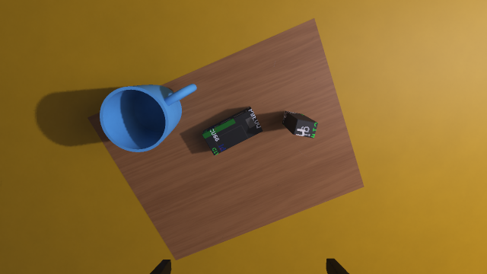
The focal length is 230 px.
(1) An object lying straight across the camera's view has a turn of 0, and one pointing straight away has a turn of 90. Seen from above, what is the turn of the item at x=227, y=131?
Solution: Roughly 27°
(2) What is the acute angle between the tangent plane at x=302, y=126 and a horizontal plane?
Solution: Roughly 0°
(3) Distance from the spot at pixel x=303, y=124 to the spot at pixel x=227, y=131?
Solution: Roughly 4.2 inches
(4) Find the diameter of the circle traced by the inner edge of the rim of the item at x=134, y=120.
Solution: Roughly 2.7 inches
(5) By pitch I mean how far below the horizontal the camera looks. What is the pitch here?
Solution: Roughly 74°
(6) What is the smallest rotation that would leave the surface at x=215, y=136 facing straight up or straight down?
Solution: Roughly 0°
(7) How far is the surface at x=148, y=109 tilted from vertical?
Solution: Roughly 90°
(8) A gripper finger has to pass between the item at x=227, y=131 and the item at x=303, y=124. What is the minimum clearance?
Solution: Roughly 1.3 inches
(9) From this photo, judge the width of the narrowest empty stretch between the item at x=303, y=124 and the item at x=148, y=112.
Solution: Roughly 5.2 inches
